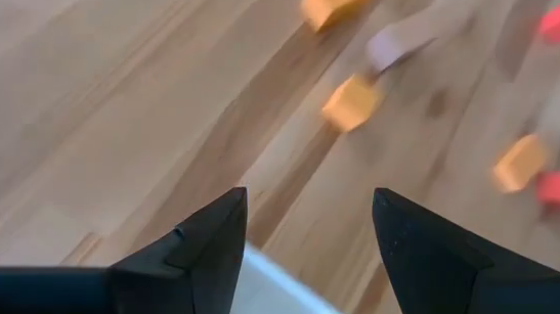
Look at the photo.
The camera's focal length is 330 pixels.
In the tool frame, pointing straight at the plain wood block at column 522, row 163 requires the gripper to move down.
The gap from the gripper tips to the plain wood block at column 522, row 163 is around 0.318 metres.
